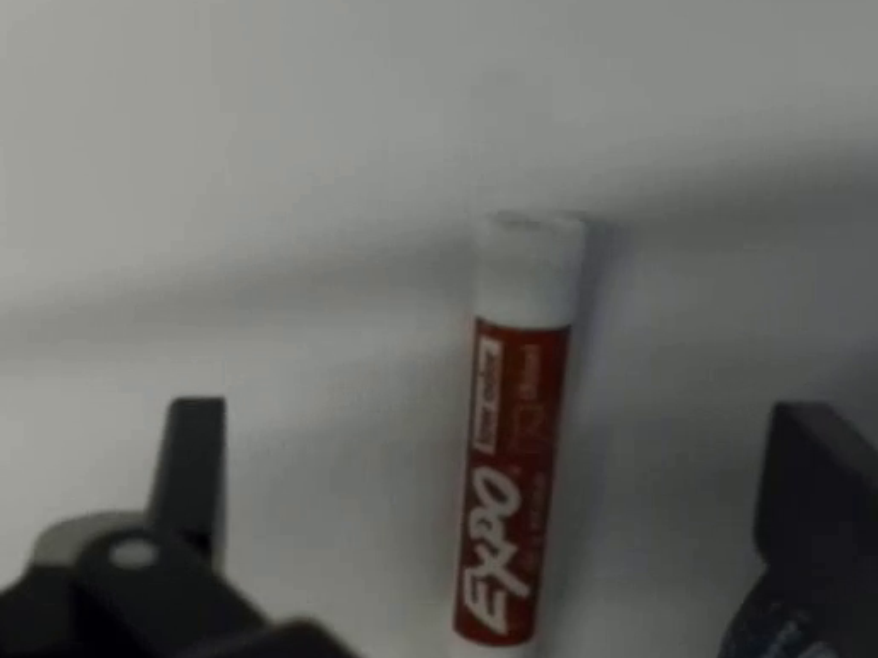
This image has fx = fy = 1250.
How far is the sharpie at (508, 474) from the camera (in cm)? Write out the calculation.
Actual size ≈ 1.6 cm
Edge pixels: (464, 469), (552, 480)
Size in the image = √((552 − 464)² + (480 − 469)²) = 89 px
Depth = focal length × actual size / size in the image = 1250 × 1.6 / 89 = 22.5 cm
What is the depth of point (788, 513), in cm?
15.4
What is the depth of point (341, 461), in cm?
24.5
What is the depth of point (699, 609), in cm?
25.5
